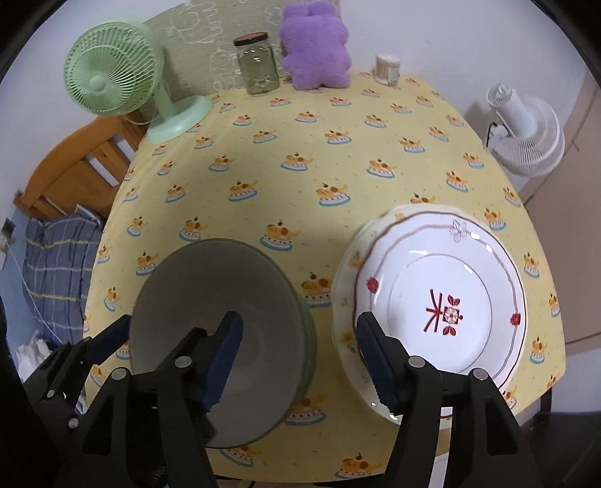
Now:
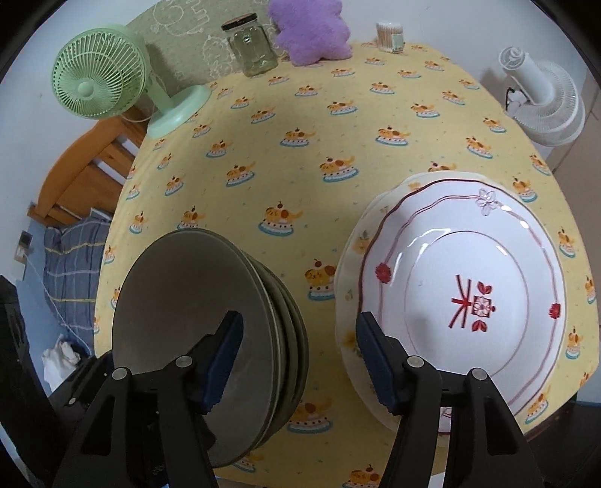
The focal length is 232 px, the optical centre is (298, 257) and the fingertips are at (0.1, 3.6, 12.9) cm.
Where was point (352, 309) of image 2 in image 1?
[347, 313]
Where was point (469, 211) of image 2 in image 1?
[443, 238]
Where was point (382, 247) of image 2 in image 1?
[372, 264]
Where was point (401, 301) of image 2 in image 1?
[385, 308]
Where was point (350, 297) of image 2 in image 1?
[345, 304]
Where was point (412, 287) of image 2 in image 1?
[394, 298]
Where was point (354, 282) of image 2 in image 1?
[349, 291]
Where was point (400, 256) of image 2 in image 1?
[385, 272]
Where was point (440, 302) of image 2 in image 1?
[416, 310]
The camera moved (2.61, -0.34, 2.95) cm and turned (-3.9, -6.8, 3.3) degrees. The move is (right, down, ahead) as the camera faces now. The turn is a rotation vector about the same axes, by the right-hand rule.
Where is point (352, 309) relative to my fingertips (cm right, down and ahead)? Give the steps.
Match in image 1: (347, 313)
Lens distortion: small
Corrected for the turn = (347, 313) rotated by (3.9, 6.8, -3.3) degrees = (379, 294)
Parallax in x = 379 − 352 = 27 px
Pixels from centre = 379 − 298 = 81 px
Depth = (focal length × move right − pixels from centre × move ahead) ÷ parallax = (232 × 2.61 − 81 × 2.95) ÷ 27 = (605.52 − 238.95) ÷ 27 = 366.57 ÷ 27 = 13.6 cm
Right of the camera ≈ 3.3 cm
Down from the camera ≈ 3.2 cm
Offset = (right, down, depth) − fingertips = (3.3, 3.2, 13.6) − (0.1, 3.6, 12.9) = (3.2, -0.4, 0.7) cm
Between the fingers? maybe
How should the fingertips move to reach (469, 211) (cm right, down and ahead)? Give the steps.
Match in image 1: (443, 238)
Lens distortion: too large to triangulate
Depth ≈ 13.9 cm
Right of the camera ≈ 13.0 cm
Down from the camera ≈ -3.5 cm
Offset = (right, down, depth) − fingertips = (13.0, -3.5, 13.9) − (0.1, 3.6, 12.9) = (12.9, -7.1, 1.0) cm
Between the fingers? no
